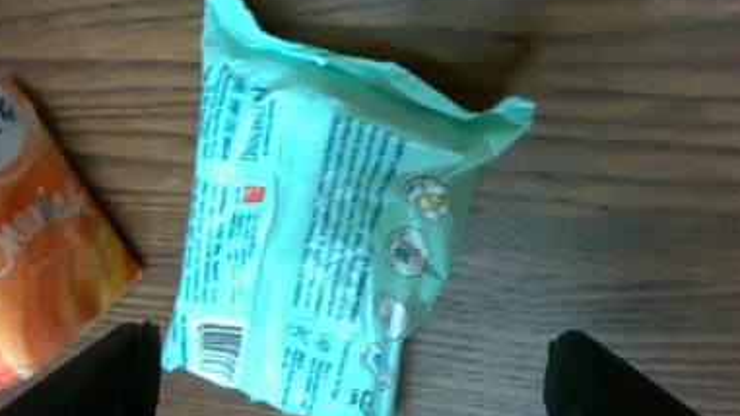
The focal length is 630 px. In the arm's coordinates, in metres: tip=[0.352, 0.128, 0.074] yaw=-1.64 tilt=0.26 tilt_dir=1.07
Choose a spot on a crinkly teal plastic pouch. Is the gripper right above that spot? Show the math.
Crinkly teal plastic pouch: pixel (340, 154)
Spot straight below the gripper: (410, 207)
Gap right in the picture ~ -0.016 m
Gap up in the picture ~ 0.012 m
Picture right, in the arm's axes = (cos(yaw), sin(yaw)) = (cos(-1.64), sin(-1.64)) = (-0.069, -0.998)
Picture up, in the arm's axes = (-sin(yaw), cos(yaw)) = (0.998, -0.069)
Move = gap right * picture right + gap up * picture up = -0.016 * (-0.069, -0.998) + 0.012 * (0.998, -0.069) = (0.013, 0.015) m
New position = tip + move = (0.352, 0.128) + (0.013, 0.015) = (0.365, 0.143) m
Distance to move = sqrt(0.013**2 + 0.015**2) = 0.01985 m
Lined up (within 0.02 m)? 0.01985 < 0.02, so yes
